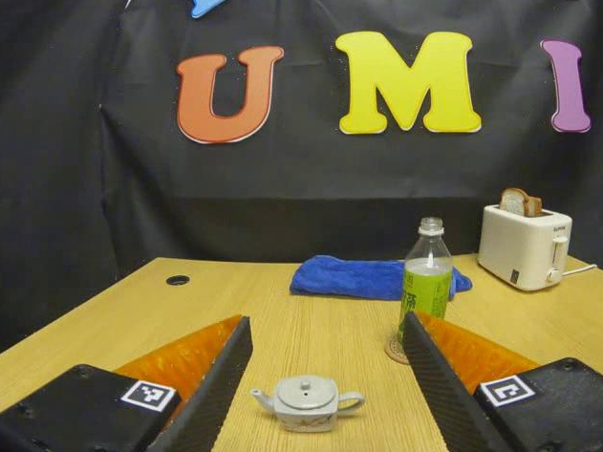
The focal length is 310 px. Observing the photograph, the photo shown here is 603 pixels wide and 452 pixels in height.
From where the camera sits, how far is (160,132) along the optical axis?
0.74 meters

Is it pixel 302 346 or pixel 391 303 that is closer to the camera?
pixel 302 346

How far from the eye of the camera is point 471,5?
505 millimetres

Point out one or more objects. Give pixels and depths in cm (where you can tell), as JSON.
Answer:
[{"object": "wooden table", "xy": [112, 323], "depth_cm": 42.3}, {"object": "water bottle", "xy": [426, 280]}, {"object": "white toaster", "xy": [525, 245], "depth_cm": 43.6}, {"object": "small white teapot", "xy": [306, 402], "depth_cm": 20.8}, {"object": "round coaster", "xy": [392, 351], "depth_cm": 36.5}, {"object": "blue cloth", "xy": [372, 275], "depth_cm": 56.4}]

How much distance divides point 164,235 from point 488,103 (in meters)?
0.93

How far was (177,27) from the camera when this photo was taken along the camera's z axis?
0.70m

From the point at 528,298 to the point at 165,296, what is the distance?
68.3 cm

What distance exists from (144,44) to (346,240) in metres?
0.90

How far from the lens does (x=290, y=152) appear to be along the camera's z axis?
2.249 ft

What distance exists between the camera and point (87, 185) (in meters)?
0.72

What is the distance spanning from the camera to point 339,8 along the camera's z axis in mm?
596

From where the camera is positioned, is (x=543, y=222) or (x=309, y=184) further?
(x=309, y=184)

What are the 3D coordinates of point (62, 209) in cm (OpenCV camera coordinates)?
(-65.8, -2.7, 65.1)

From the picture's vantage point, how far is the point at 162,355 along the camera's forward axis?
0.10m

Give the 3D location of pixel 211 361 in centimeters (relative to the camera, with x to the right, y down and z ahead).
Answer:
(-3.5, 6.1, 10.5)

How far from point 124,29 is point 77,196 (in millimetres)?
637

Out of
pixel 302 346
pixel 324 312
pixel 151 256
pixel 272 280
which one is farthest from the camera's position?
pixel 151 256

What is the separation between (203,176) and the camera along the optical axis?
73.5 cm
